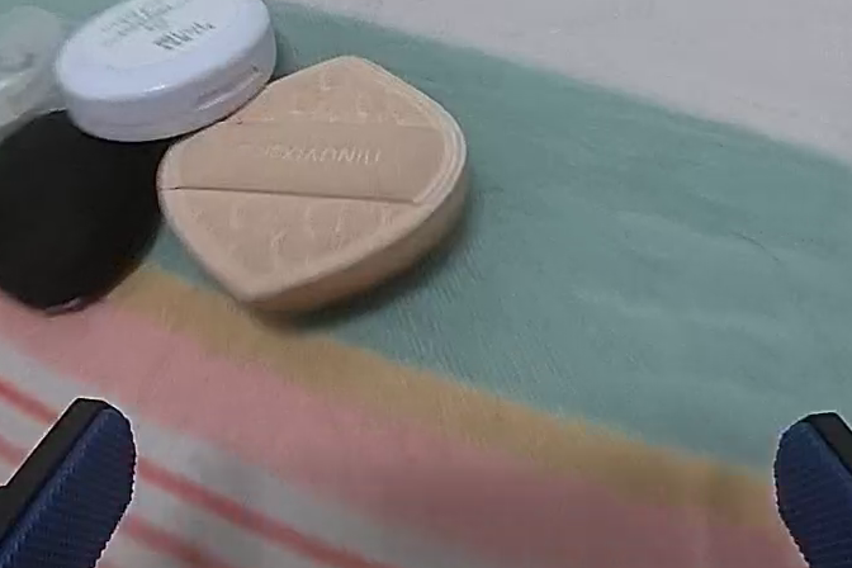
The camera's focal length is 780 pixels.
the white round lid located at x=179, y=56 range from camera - 17.2 centimeters
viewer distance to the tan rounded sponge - 16.0 centimeters
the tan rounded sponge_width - 6.0 centimeters
